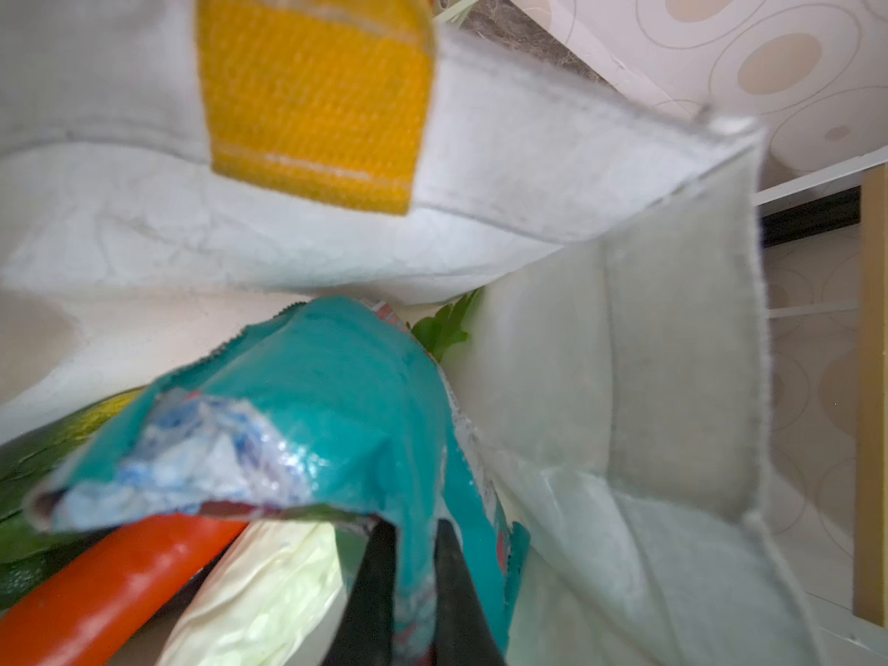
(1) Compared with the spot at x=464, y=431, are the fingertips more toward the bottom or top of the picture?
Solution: bottom
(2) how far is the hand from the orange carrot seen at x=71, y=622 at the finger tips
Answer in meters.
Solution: 0.138 m
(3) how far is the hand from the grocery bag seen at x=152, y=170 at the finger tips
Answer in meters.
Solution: 0.094 m
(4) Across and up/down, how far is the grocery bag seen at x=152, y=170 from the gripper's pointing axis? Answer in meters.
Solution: left 0.045 m; up 0.081 m
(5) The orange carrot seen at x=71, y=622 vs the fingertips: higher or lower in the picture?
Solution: lower
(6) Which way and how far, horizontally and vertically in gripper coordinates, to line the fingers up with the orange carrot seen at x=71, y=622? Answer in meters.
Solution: left 0.123 m; down 0.061 m
